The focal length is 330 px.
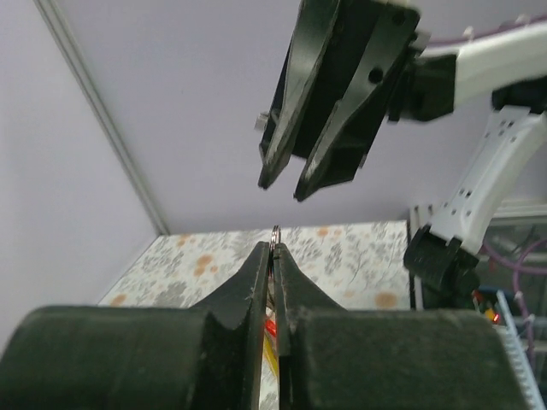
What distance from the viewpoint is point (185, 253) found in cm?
89.0

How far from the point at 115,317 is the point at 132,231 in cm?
100.4

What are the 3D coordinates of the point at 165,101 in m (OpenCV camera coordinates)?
(-0.272, -0.268, 0.816)

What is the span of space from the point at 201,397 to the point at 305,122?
7.56 inches

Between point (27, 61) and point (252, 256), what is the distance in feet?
2.834

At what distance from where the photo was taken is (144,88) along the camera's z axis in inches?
31.87

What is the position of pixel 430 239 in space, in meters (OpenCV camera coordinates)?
(0.214, 0.041, 0.457)

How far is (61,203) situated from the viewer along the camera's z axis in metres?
0.762

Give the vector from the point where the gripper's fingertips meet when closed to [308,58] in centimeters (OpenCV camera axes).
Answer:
(2.1, -9.9, 2.6)

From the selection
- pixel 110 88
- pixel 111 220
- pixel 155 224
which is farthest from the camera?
pixel 155 224

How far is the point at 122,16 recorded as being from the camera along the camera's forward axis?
2.378 ft

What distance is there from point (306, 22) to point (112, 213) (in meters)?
0.856

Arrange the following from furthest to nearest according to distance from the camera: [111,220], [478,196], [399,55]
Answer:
1. [111,220]
2. [478,196]
3. [399,55]

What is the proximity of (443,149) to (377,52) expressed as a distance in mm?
613

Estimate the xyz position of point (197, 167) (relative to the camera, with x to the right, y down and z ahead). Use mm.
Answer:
(-211, -113, 902)

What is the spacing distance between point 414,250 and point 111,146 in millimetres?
816

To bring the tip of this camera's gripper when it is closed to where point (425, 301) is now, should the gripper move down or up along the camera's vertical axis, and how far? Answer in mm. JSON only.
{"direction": "down", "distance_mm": 126}

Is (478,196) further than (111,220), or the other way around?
(111,220)

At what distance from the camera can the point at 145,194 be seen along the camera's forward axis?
3.235 feet

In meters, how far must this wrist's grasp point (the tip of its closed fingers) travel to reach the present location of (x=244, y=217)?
0.806

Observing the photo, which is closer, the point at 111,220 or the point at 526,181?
the point at 526,181

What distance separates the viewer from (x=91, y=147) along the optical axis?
0.846 m

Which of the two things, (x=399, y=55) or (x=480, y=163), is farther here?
(x=480, y=163)

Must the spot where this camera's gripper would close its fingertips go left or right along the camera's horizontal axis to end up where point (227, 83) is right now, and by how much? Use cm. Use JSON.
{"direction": "left", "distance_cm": 10.4}

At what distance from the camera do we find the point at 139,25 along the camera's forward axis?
726 millimetres

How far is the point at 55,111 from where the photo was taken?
76.4cm

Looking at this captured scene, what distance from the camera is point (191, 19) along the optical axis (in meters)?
0.691
